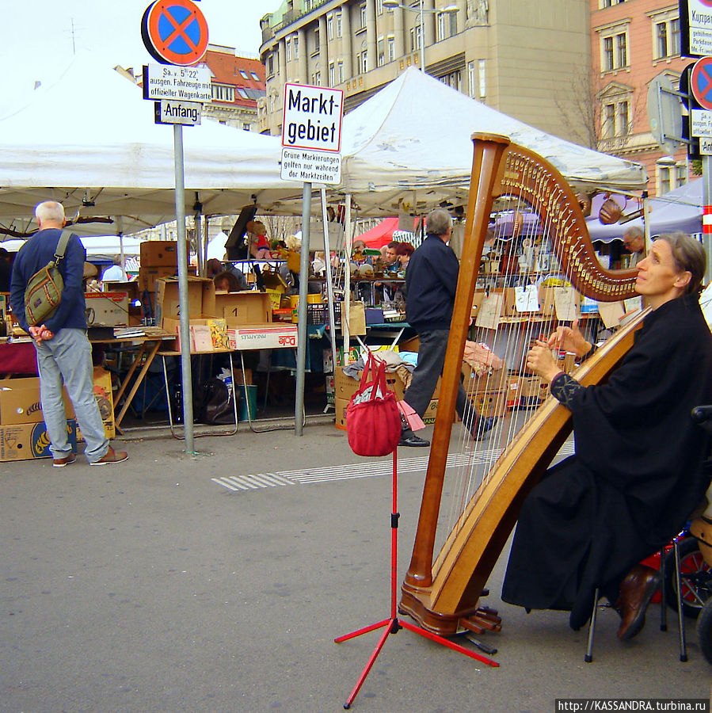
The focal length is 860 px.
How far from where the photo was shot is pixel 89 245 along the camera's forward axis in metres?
22.7

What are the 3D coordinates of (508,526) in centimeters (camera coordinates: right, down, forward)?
(60, 67, 341)

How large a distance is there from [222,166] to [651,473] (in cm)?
598

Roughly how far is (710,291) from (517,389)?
158 centimetres

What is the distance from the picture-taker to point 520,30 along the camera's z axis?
4528 centimetres

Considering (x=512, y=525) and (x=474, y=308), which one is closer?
(x=512, y=525)

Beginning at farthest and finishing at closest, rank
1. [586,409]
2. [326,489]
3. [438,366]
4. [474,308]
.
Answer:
[474,308]
[438,366]
[326,489]
[586,409]

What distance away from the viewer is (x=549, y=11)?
150 feet

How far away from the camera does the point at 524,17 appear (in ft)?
149

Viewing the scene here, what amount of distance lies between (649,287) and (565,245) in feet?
1.19

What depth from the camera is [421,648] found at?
11.4ft

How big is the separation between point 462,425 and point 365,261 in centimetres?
472

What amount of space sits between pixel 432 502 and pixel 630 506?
0.75m

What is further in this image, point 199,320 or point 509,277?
point 199,320

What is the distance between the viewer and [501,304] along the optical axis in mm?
3832

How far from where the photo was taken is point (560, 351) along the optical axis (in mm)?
4059

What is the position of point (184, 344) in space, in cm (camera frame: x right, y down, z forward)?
(-146, -10, 734)

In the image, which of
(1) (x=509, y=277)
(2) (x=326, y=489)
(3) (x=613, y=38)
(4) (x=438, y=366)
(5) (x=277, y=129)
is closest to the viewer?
(1) (x=509, y=277)

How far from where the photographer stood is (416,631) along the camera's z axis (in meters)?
3.41

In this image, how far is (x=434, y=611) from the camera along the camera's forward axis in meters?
3.41

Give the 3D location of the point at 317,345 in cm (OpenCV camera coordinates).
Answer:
(-44, -13, 970)

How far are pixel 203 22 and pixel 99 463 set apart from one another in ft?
12.1

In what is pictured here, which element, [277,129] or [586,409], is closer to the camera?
[586,409]
